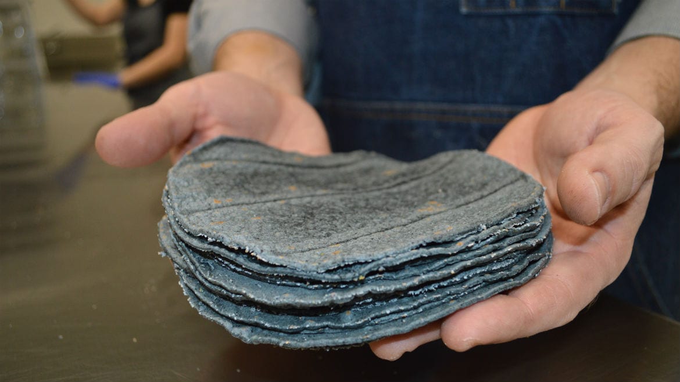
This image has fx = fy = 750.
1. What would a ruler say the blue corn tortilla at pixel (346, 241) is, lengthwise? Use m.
about 0.145 meters
